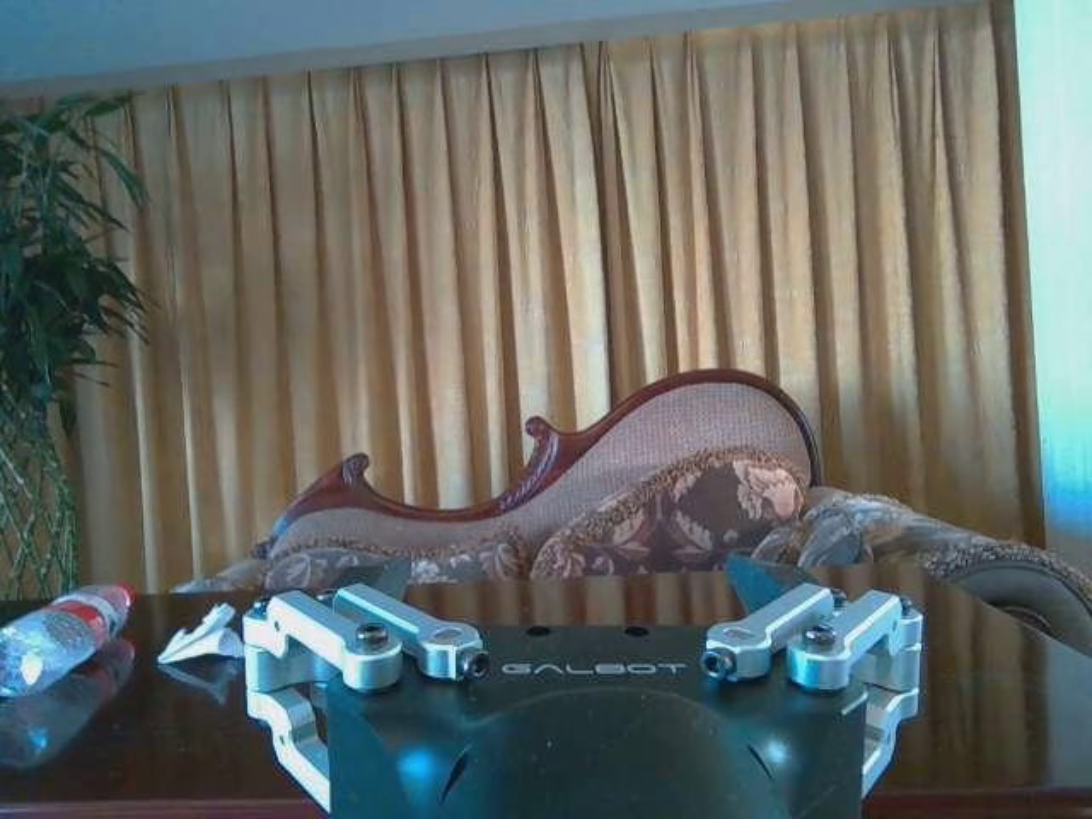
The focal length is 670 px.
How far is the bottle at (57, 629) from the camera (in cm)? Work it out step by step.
Actual size ≈ 6.2 cm
Edges: (46, 607), (77, 666)
Apparent size = √((77 - 46)² + (666 - 607)²) = 67 px
Depth = focal length · actual size / apparent size = 670 · 6.2 / 67 = 62.0 cm
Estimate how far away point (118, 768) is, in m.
0.446
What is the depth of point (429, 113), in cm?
255.4
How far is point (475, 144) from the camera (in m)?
2.545
